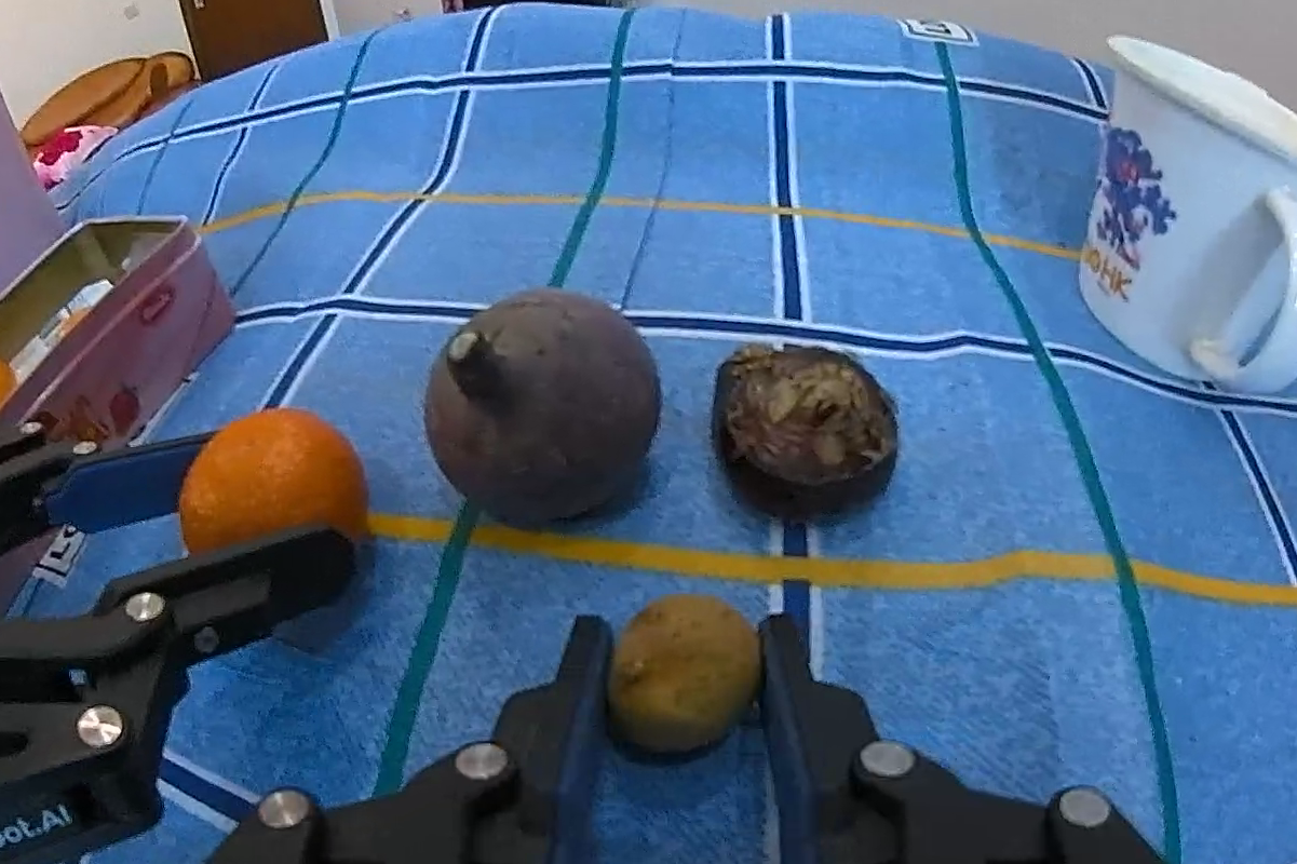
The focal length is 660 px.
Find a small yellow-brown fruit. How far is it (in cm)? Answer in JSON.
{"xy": [683, 683], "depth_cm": 10.1}
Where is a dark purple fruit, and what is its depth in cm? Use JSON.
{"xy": [544, 395], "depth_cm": 11.9}
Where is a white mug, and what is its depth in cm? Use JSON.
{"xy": [1204, 248], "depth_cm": 14.3}
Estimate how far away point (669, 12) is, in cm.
27.0
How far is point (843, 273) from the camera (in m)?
0.210
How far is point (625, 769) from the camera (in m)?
0.113
